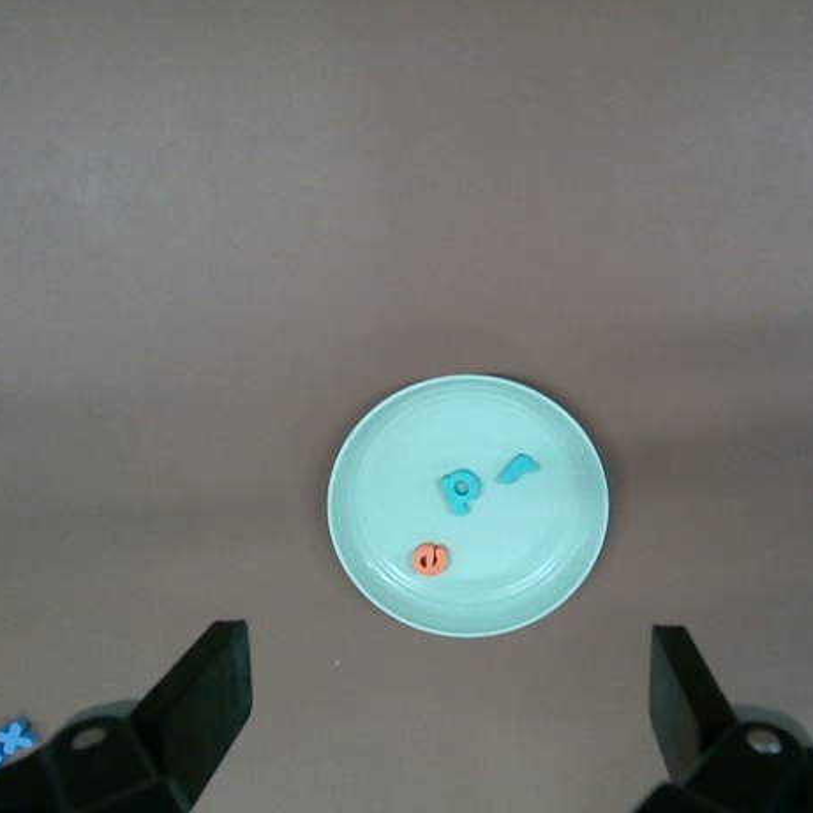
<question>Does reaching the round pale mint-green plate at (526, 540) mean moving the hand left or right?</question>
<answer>Right.</answer>
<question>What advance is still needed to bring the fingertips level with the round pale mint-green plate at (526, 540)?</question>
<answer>340mm.</answer>
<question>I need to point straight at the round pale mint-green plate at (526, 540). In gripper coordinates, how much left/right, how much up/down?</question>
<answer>33mm to the right; 91mm down.</answer>
